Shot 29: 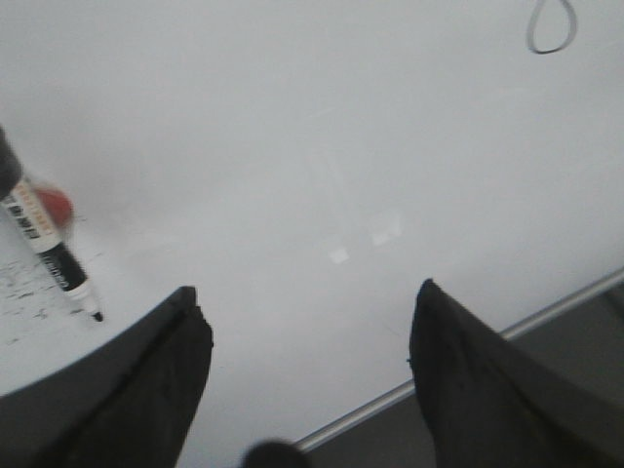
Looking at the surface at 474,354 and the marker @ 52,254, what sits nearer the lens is the surface at 474,354.
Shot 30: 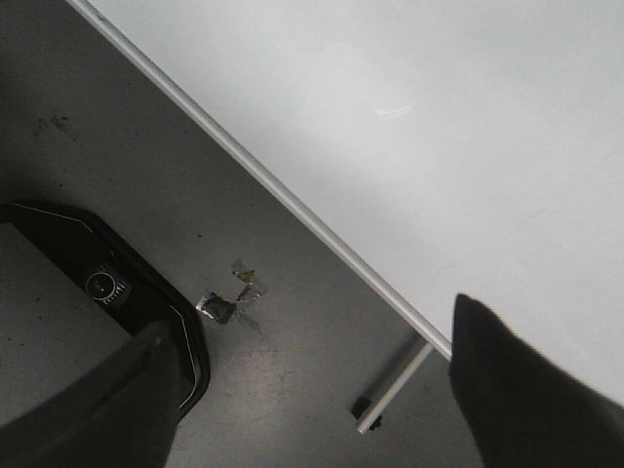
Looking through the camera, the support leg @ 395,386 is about 99.7 cm away.
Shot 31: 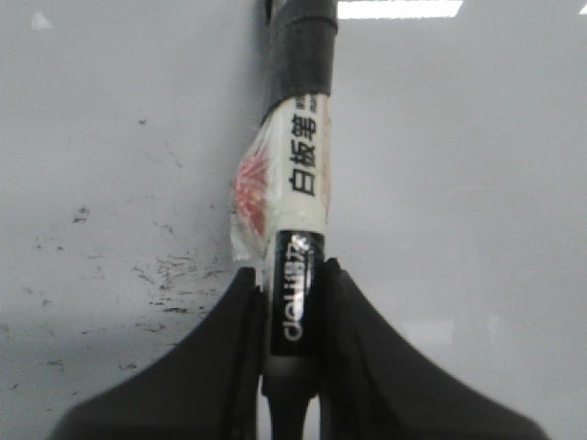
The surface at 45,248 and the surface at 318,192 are 10.8 cm apart.
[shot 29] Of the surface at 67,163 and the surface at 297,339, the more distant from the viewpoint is the surface at 297,339.
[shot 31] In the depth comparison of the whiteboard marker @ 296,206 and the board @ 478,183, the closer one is the whiteboard marker.
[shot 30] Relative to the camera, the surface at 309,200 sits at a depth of 41.0 cm.
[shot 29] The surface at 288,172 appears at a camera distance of 32.0 cm.
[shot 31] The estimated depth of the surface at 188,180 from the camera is 16.0 cm.
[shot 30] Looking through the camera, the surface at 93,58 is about 108.1 cm away.
